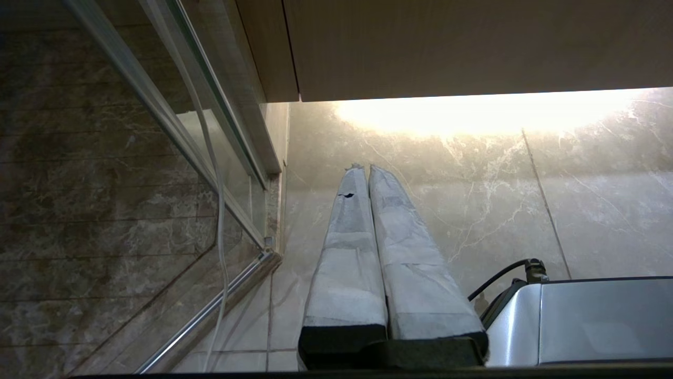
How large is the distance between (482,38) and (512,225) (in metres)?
0.351

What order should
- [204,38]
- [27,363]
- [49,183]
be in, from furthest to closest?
[49,183] > [27,363] > [204,38]

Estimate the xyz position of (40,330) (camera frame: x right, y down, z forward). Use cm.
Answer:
(-47.5, 21.4, 54.3)

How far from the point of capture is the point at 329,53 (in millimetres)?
475

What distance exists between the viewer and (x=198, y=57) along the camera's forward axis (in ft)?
1.203

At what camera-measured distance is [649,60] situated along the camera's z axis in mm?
488

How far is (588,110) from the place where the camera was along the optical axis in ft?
2.449

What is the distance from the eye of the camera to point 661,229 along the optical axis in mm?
633

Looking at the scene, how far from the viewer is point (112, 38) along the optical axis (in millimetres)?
220

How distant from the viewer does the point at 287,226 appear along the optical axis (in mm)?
656

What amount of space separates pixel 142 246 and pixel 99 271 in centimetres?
7.8

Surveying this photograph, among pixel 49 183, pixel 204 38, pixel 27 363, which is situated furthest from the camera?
pixel 49 183

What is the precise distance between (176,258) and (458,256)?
505 millimetres

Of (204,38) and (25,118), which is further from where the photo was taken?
(25,118)

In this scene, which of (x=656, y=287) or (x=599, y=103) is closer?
(x=656, y=287)

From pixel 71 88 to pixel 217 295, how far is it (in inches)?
24.47

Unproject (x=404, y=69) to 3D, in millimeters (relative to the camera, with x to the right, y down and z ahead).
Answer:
(103, -191, 509)

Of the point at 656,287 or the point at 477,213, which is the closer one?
the point at 656,287

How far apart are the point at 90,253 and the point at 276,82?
44.7cm

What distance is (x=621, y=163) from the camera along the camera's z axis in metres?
0.690

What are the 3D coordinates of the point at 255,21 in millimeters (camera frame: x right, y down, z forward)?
(-102, -224, 429)

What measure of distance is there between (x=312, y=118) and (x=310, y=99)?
0.719 ft

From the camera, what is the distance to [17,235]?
617 mm
